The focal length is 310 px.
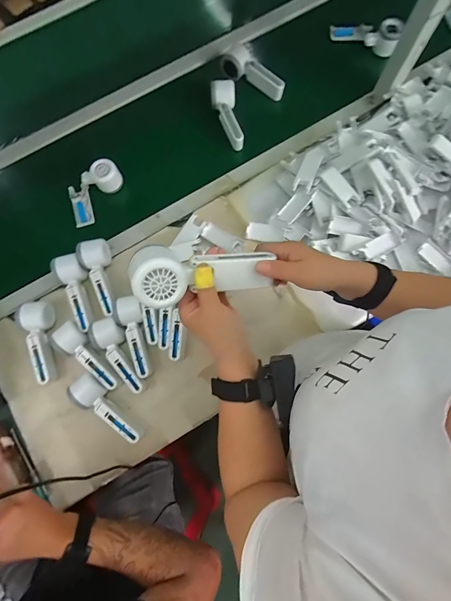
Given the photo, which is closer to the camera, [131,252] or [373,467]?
[373,467]

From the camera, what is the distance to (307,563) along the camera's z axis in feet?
0.642

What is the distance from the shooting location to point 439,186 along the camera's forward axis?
64.8cm

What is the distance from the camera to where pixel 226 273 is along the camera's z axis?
356 mm

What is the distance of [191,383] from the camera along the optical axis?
0.637 metres

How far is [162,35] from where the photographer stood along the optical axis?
0.853 m

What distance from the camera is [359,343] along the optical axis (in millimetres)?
311

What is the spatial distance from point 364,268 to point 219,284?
17.9 cm

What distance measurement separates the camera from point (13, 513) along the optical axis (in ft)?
1.342

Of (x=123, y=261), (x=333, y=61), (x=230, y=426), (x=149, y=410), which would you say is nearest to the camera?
(x=230, y=426)

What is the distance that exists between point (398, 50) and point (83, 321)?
91.9 cm

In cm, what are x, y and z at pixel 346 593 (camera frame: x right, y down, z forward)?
(6.6, 15.9, 16.8)

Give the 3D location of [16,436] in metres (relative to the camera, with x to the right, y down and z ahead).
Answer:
(-0.417, 0.270, 0.617)

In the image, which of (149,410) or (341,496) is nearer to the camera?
(341,496)

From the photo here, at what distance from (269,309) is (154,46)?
834 mm

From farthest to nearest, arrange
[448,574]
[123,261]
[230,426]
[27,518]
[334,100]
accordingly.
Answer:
[334,100] → [123,261] → [27,518] → [230,426] → [448,574]

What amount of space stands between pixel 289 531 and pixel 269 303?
16.56 inches

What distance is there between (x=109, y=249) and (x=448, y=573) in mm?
681

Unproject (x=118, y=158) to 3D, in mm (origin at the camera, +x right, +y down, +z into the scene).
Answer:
(-258, -342, 746)

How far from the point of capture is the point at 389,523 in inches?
7.16

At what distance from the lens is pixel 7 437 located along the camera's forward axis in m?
0.607

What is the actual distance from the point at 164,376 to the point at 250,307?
0.227 m

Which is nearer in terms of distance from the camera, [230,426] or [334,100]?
[230,426]
